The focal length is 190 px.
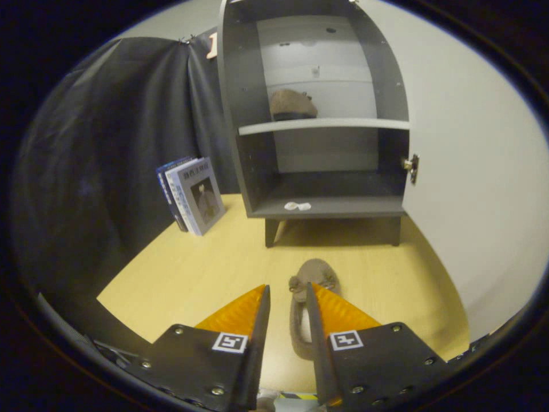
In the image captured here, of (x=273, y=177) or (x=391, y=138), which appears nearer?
(x=391, y=138)

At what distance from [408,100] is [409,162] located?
14.3 cm

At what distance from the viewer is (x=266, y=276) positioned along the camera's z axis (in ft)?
1.308

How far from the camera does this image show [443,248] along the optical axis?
17.9 centimetres

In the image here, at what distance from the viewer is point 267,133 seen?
20.53 inches

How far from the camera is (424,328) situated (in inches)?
7.08

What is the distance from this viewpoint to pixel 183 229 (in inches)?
24.43

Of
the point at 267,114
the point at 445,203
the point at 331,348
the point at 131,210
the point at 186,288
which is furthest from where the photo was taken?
the point at 131,210

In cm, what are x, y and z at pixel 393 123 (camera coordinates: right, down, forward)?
(20.4, -17.0, 25.0)

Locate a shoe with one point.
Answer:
(303, 309)

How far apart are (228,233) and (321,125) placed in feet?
1.493

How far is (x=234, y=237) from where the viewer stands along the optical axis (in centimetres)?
56.2

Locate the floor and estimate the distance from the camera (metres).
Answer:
(193,269), 0.444 metres

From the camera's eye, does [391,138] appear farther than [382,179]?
No

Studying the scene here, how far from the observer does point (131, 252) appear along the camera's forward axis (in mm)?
654

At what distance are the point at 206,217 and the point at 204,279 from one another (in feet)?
0.883

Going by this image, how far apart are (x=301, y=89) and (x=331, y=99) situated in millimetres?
101

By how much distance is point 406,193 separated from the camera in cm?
30.6

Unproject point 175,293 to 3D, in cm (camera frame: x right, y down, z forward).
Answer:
(-25.0, 24.1, 36.6)
